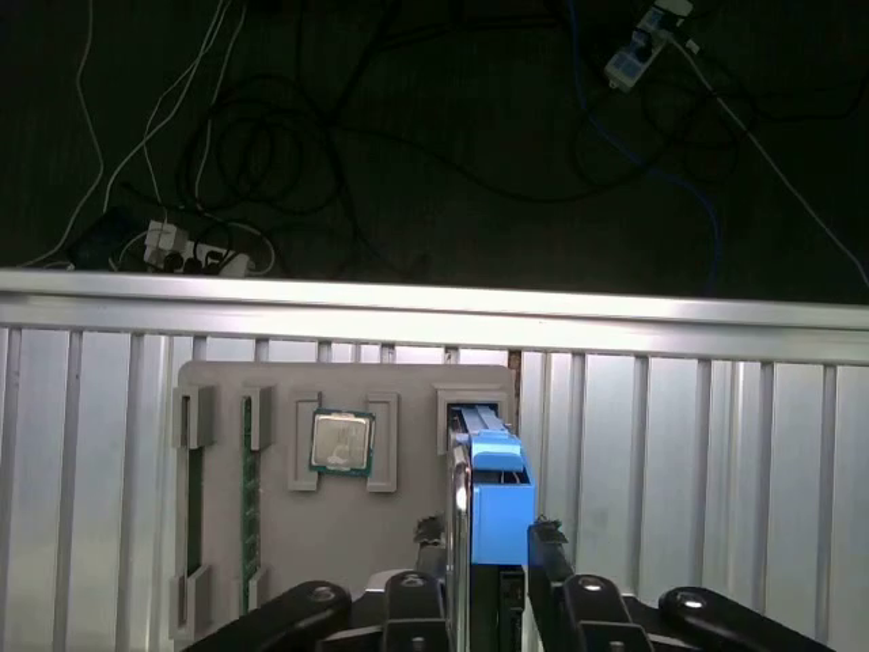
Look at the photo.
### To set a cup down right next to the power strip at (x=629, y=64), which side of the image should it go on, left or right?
right

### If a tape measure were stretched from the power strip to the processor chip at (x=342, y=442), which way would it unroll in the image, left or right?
left

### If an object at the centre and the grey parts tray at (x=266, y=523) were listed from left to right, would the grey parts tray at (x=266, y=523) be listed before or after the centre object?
before

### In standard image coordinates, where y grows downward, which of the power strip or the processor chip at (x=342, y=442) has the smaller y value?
the power strip

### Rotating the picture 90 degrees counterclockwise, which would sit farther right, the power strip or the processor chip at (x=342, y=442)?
the processor chip

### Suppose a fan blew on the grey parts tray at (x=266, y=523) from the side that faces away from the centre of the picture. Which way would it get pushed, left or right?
right

